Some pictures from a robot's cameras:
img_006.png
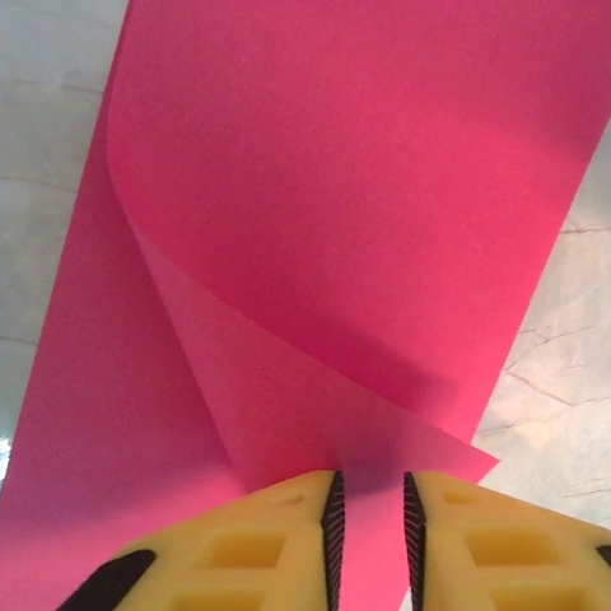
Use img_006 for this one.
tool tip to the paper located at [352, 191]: 2.3 inches
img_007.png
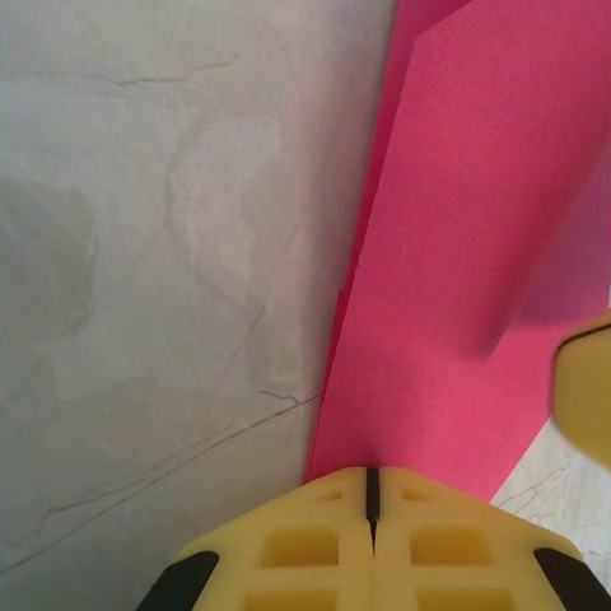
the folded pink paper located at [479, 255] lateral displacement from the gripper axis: 0.9 inches to the right
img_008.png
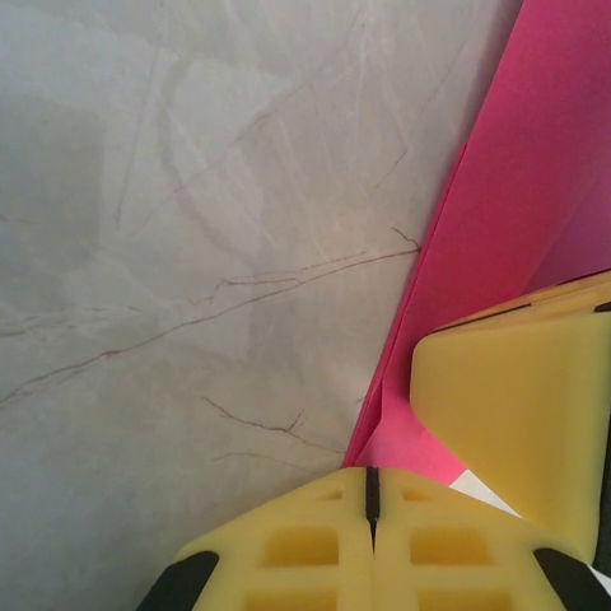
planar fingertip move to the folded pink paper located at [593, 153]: 2.1 inches to the right / 2.1 inches up
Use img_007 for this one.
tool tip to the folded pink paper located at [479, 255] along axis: 1.3 inches
